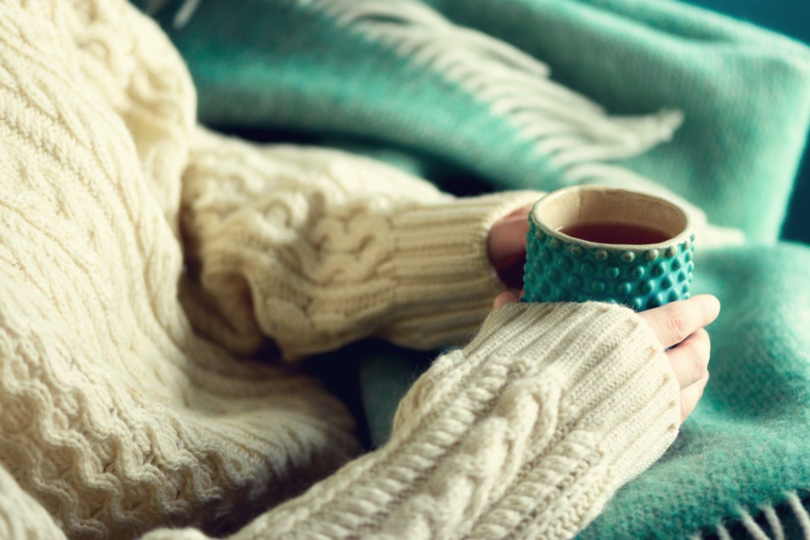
<question>Let me know whether the sweater sleeve at column 330, row 249 exceeds 2 inches in width. Yes or no?</question>
<answer>yes</answer>
<question>Okay, and how long is the ribbed knit cuff at column 446, row 268?</question>
<answer>3.7 inches, roughly.</answer>
<question>How long is the teal ceramic mug, as best you can tell?</question>
<answer>3.1 inches.</answer>
<question>What distance separates the sweater sleeve at column 330, row 249 from the folded blanket at column 495, row 77?</question>
<answer>Best guess: 9.3 inches.</answer>
